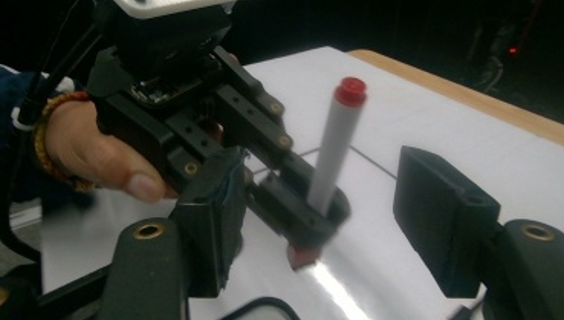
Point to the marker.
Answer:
(327,158)

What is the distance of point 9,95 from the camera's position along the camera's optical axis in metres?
0.23

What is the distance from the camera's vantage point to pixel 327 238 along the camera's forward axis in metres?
0.14

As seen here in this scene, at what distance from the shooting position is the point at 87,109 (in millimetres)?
197

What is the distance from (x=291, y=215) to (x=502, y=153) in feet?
1.04

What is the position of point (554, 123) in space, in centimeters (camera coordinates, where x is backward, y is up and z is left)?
(-43.9, 5.0, -37.4)

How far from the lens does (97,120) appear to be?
16.6 cm

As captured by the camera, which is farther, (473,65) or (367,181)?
(473,65)

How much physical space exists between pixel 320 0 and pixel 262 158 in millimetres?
1370

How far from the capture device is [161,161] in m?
0.15

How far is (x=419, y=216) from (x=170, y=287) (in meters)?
0.07

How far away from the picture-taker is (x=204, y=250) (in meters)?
0.07

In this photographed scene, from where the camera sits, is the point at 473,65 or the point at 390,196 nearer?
the point at 390,196

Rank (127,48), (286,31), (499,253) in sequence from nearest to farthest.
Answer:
(499,253), (127,48), (286,31)

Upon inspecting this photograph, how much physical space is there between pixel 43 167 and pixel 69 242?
0.07 m

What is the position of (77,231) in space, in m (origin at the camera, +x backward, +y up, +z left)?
(-0.274, -0.058, 0.166)

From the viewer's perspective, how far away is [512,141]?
0.37 meters

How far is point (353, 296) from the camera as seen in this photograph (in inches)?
8.60
